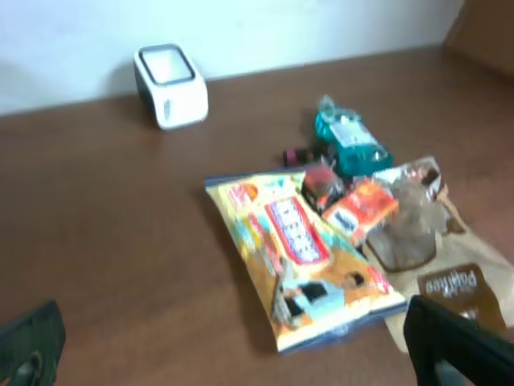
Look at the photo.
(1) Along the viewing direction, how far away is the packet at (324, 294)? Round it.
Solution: 33 centimeters or so.
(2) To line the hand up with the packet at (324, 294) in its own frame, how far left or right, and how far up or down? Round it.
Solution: Go 9 centimeters right and 16 centimeters down.
